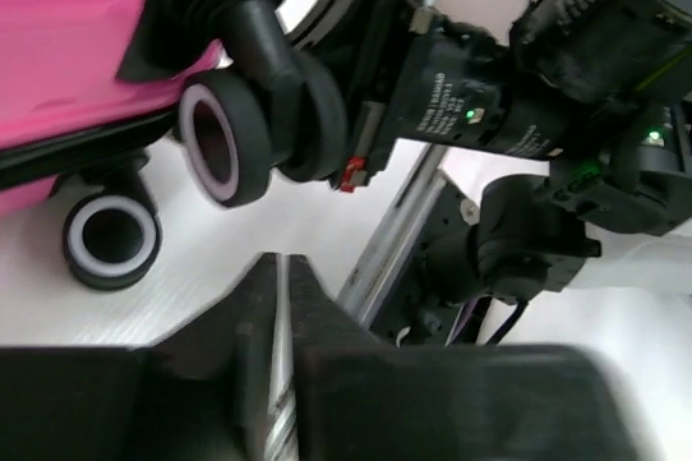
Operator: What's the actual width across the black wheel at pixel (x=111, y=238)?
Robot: It's about 57 millimeters across.
